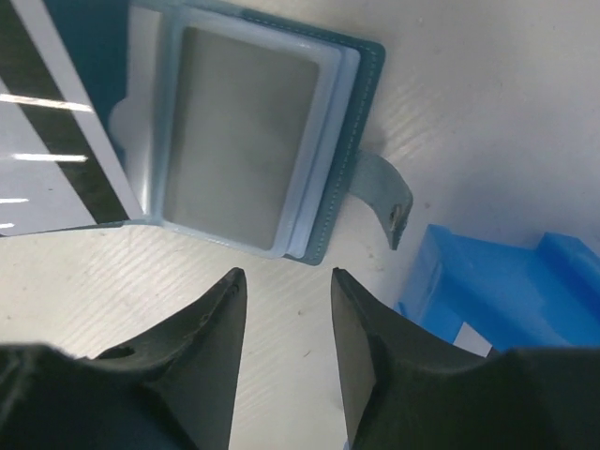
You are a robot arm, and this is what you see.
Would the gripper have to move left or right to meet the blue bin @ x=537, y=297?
Right.
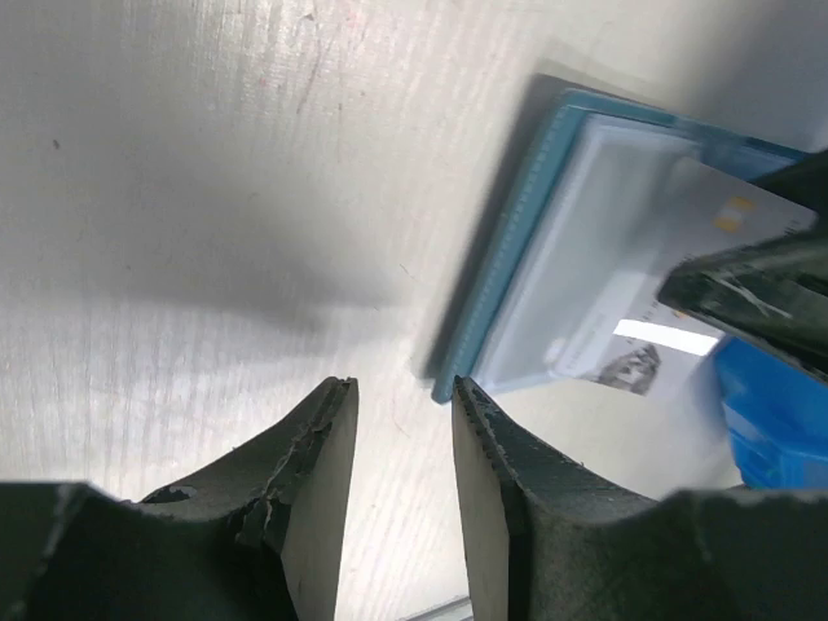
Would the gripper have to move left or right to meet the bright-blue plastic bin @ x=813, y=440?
Right.
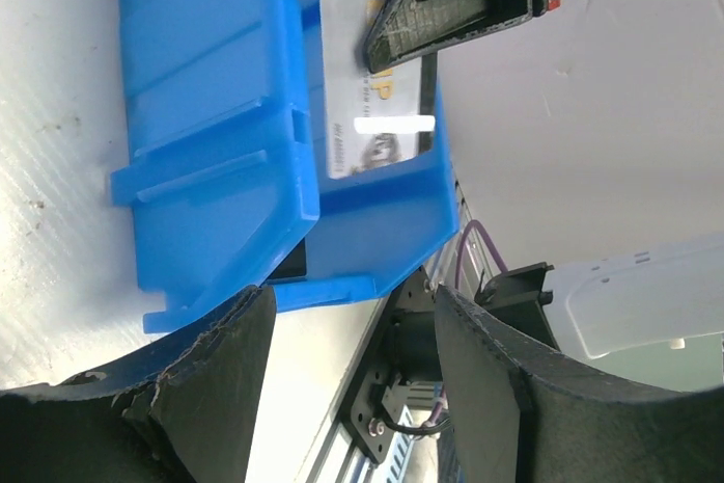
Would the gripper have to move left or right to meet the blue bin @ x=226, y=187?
Left.
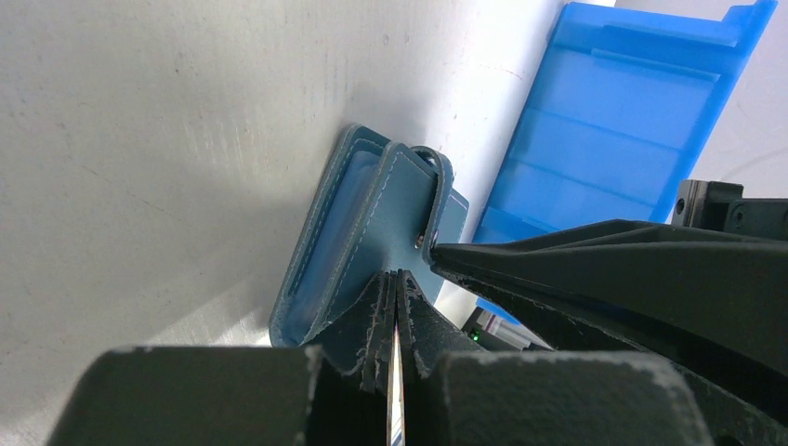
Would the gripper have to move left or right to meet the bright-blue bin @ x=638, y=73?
Right.
